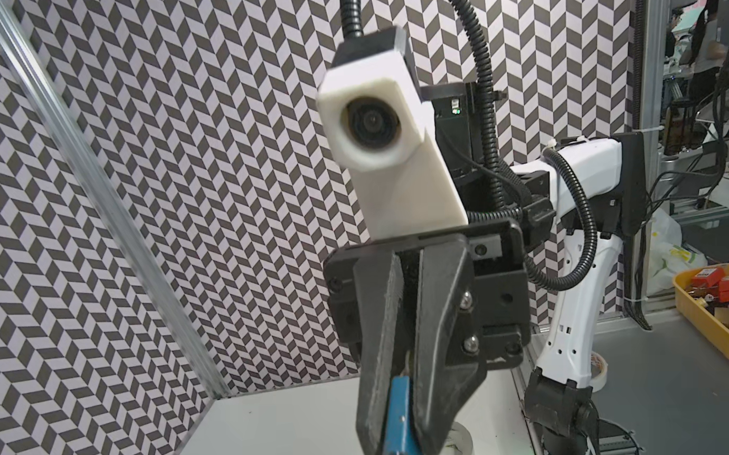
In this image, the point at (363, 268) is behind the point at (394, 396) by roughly 5.0 centimetres.
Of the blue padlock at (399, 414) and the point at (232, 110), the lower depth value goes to the blue padlock at (399, 414).
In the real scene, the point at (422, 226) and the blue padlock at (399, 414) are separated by 9.3 centimetres, point to point.
